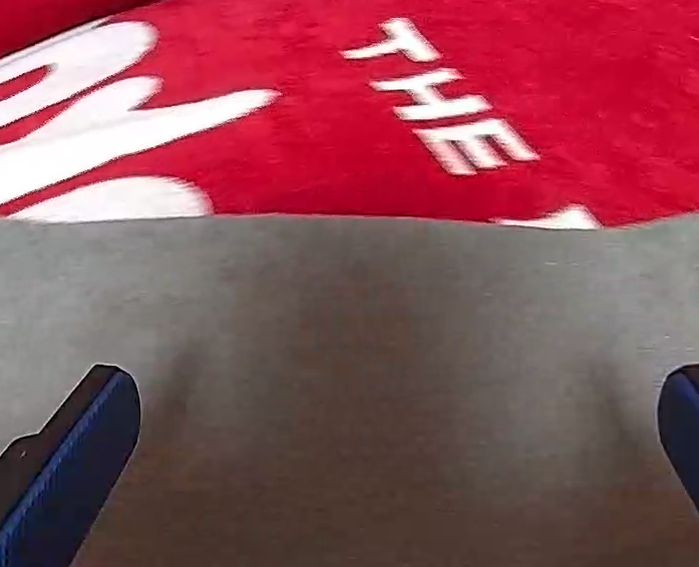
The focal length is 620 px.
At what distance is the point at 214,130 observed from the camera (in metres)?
0.218

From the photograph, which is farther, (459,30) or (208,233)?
(459,30)

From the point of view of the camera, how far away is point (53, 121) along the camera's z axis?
9.42 inches

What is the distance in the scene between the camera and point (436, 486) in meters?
0.130

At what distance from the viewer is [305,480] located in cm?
13.3

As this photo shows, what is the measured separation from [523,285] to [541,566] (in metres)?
0.076

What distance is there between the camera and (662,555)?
11.2cm

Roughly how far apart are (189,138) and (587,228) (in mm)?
142

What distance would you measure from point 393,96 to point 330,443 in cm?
14.7

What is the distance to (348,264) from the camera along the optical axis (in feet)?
0.541

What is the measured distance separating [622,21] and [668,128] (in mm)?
60

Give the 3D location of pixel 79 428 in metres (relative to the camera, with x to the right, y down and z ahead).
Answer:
(-0.043, 0.024, 0.090)

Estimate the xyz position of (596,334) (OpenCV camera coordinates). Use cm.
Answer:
(6.4, 1.5, 15.2)

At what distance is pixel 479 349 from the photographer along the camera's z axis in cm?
15.1

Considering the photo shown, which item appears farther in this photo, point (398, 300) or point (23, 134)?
point (23, 134)

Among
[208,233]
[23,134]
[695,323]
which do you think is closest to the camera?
[695,323]

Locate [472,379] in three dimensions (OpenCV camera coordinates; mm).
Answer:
(29, 23, 145)

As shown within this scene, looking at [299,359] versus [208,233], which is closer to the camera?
[299,359]

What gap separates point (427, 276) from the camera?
163 millimetres

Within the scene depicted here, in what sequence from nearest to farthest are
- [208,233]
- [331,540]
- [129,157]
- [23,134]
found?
[331,540] < [208,233] < [129,157] < [23,134]

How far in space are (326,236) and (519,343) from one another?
0.060 meters

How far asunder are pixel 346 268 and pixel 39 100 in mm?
187

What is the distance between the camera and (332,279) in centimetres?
16.2
